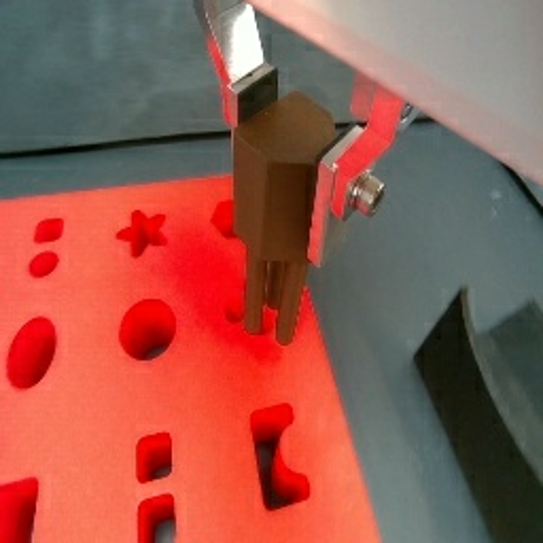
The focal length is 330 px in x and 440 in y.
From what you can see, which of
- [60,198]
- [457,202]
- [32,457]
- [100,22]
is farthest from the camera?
[457,202]

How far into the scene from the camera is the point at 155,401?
0.633 ft

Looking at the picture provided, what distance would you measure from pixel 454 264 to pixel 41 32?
1.510 feet

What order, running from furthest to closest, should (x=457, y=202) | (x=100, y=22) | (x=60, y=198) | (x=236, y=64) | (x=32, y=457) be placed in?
1. (x=457, y=202)
2. (x=100, y=22)
3. (x=60, y=198)
4. (x=32, y=457)
5. (x=236, y=64)

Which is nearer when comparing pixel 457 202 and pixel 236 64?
pixel 236 64

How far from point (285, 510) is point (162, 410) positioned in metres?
0.080

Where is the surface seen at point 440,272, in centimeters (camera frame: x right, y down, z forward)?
(17.5, -0.1, 33.0)

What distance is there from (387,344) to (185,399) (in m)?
0.177

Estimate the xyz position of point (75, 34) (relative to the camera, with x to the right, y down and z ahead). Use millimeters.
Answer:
(-199, -188, 345)

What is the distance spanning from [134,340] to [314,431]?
130mm

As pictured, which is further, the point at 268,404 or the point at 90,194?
the point at 90,194

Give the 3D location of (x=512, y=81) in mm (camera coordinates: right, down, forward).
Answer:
(42, -25, 56)

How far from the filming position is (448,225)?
36.5cm

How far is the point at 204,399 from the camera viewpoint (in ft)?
0.645

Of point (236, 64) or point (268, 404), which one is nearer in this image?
point (236, 64)

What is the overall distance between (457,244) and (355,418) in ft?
0.654

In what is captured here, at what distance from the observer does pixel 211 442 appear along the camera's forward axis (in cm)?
18.6

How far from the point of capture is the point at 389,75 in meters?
0.066

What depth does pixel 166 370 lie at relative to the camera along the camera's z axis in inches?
7.99

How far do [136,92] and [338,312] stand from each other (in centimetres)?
28.2

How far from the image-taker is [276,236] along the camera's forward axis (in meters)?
0.135

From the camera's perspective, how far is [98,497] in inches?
6.59

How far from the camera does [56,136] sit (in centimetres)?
35.5
